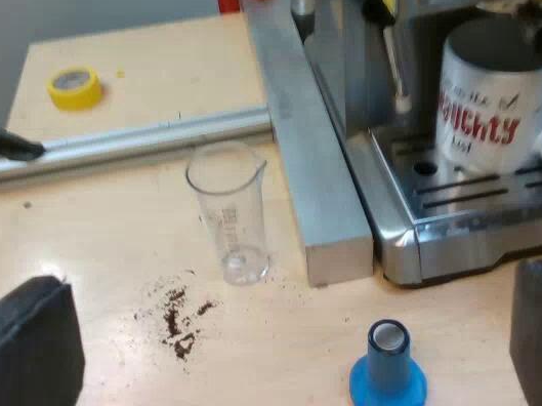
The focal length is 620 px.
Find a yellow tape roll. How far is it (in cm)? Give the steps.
Position in the image: (75, 88)
Opposite edges: (51, 97), (99, 81)
Apparent size = sqrt((99 - 51)^2 + (97 - 81)^2) = 51 px
Physical size ≈ 5.4 cm
Depth = focal length * physical size / apparent size = 620 * 5.4 / 51 = 65.6 cm
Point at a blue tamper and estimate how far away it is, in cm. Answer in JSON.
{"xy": [385, 377], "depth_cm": 38.0}
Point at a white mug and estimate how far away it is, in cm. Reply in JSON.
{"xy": [499, 90], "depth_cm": 42.9}
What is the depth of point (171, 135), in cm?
60.5
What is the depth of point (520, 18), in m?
0.393
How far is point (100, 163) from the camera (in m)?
0.612
